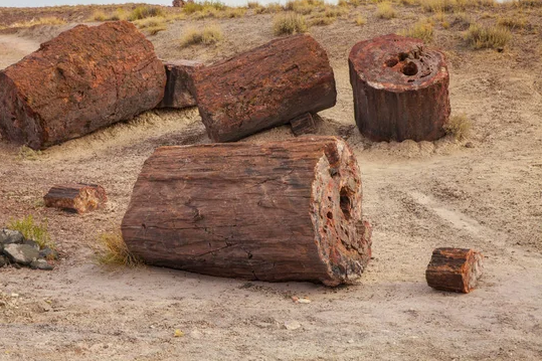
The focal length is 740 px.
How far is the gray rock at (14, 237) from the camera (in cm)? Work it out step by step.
Edge pixels: (4, 236), (23, 236)
True size ≈ 18.7 cm
Apparent size = 23 − 4 = 19 px
Distance = focal length × true size / apparent size = 740 × 18.7 / 19 = 728.3 cm
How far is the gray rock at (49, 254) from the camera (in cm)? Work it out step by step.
Edge pixels: (40, 249), (57, 258)
True size ≈ 18.4 cm
Apparent size = √((57 − 40)² + (258 − 249)²) = 19 px
Distance = focal length × true size / apparent size = 740 × 18.4 / 19 = 716.6 cm
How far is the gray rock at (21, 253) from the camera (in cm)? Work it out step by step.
Edge pixels: (3, 251), (39, 253)
True size ≈ 34.1 cm
Apparent size = √((39 − 3)² + (253 − 251)²) = 36 px
Distance = focal length × true size / apparent size = 740 × 34.1 / 36 = 700.9 cm
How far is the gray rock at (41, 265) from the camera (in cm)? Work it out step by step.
Edge pixels: (29, 264), (53, 267)
True size ≈ 22.8 cm
Apparent size = √((53 − 29)² + (267 − 264)²) = 24 px
Distance = focal length × true size / apparent size = 740 × 22.8 / 24 = 703.0 cm
